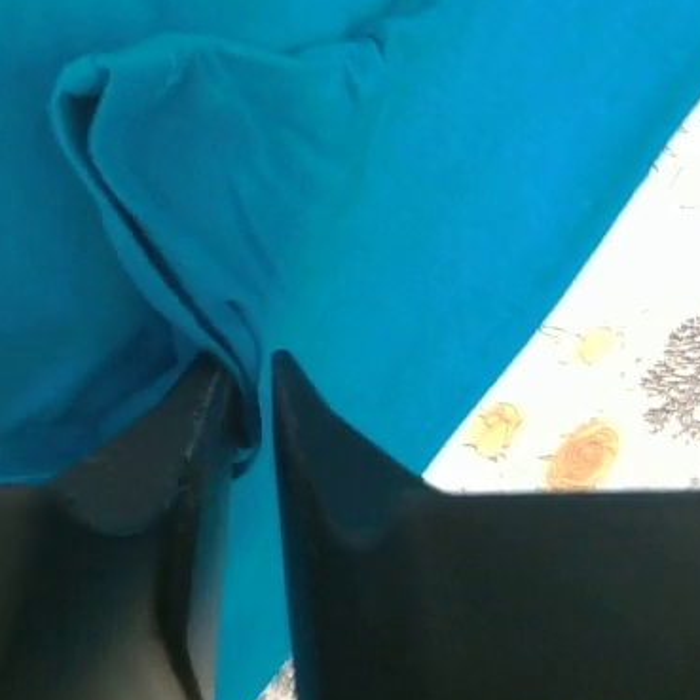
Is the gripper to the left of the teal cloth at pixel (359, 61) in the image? yes
